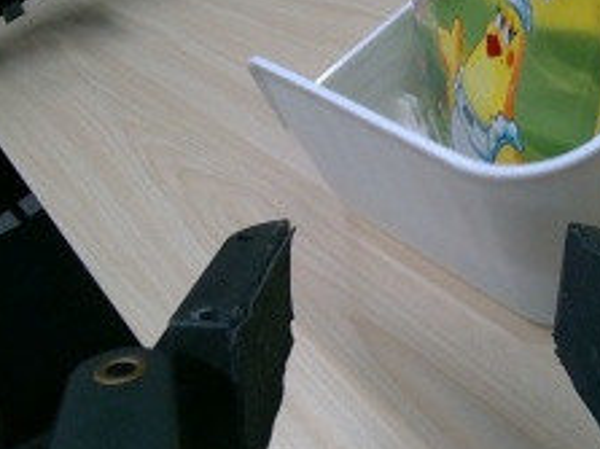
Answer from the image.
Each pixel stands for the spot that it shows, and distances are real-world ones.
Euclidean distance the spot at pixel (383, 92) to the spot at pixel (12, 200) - 1353 mm
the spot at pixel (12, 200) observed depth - 1421 mm
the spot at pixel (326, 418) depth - 204 mm
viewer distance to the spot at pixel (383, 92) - 258 mm
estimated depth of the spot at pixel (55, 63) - 515 mm
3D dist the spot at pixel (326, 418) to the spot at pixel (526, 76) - 131 mm
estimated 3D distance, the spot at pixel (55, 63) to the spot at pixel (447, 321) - 436 mm
